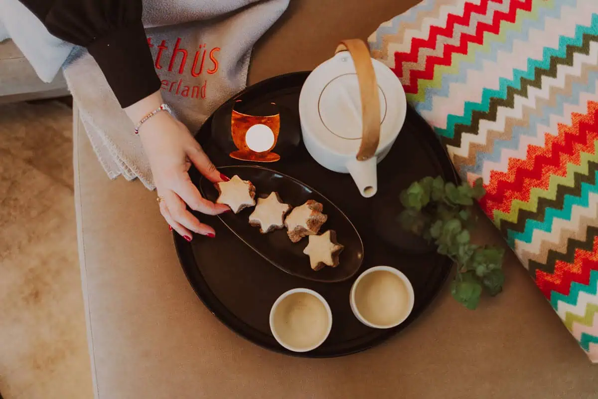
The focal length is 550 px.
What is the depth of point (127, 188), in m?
0.82
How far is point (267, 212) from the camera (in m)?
0.76
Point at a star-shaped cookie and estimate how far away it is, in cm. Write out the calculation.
Location: (269, 213)
Edges: (257, 227), (281, 200)
Apparent span = √((281 − 257)² + (227 − 200)²) = 36 px
True span ≈ 5.0 cm
Distance from the camera = focal length × true span / apparent span = 550 × 5.0 / 36 = 76.4 cm
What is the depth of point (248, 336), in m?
0.75
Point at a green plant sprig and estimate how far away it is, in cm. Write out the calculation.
Location: (453, 234)
Edges: (421, 179), (493, 296)
Apparent span = √((493 − 421)² + (296 − 179)²) = 137 px
True span ≈ 16.4 cm
Distance from the camera = focal length × true span / apparent span = 550 × 16.4 / 137 = 65.8 cm
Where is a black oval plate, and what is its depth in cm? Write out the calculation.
Location: (279, 238)
Edges: (203, 178), (358, 269)
Apparent span = √((358 − 203)² + (269 − 178)²) = 180 px
True span ≈ 25.4 cm
Distance from the camera = focal length × true span / apparent span = 550 × 25.4 / 180 = 77.6 cm
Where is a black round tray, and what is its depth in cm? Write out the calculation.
Location: (265, 282)
Edges: (205, 303), (444, 150)
Apparent span = √((444 − 205)² + (303 − 150)²) = 284 px
True span ≈ 40.2 cm
Distance from the camera = focal length × true span / apparent span = 550 × 40.2 / 284 = 77.9 cm
